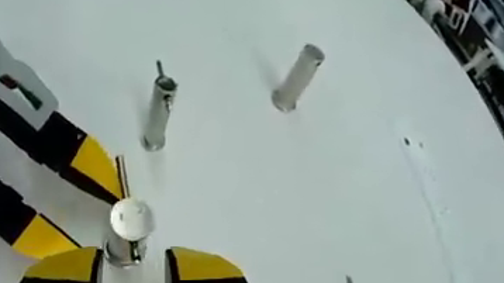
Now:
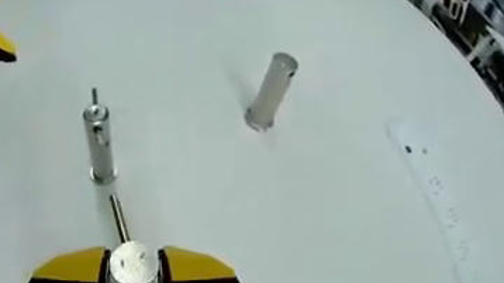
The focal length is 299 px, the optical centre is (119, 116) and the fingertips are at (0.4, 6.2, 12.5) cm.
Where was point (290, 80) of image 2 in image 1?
[316, 69]
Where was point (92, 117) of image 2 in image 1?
[162, 86]
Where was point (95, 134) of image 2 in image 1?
[164, 101]
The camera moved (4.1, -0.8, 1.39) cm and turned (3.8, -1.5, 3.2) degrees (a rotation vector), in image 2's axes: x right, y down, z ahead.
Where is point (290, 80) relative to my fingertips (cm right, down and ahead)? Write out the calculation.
In image 1: (316, 69)
Lens distortion: too large to triangulate
Depth ≈ 18.5 cm
Right of the camera ≈ 12.0 cm
Down from the camera ≈ -2.6 cm
From the fingertips = (right, down, depth) - fingertips = (12.0, -2.6, 18.5) - (0.4, 6.2, 12.5) = (11.6, -8.8, 6.0) cm
Would closing now pinch that exact spot? no
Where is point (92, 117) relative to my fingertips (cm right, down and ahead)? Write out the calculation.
In image 1: (162, 86)
Lens distortion: small
Corrected for the turn = (162, 86) rotated by (-3.8, 1.5, -3.2) degrees = (169, 103)
Disparity in x = 169 - 92 = 77 px
Pixels from centre = 169 - 119 = 50 px
Depth = (focal length × move right - pixels from centre × move ahead) / disparity = (299 × 4.1 - 50 × 1.39) / 77 = (1225.9 - 69.5) / 77 = 1156.4 / 77 = 15.0 cm
Right of the camera = (x - centre x) × depth / focal length = (92 - 119) × 15.0 / 299 = -1.4 cm
Down from the camera = (y - centre y) × depth / focal length = (117 - 116) × 15.0 / 299 = 0.1 cm
From the fingertips = (right, down, depth) - fingertips = (-1.4, 0.1, 15.0) - (0.4, 6.2, 12.5) = (-1.8, -6.1, 2.5) cm
Would closing now pinch that exact spot? no
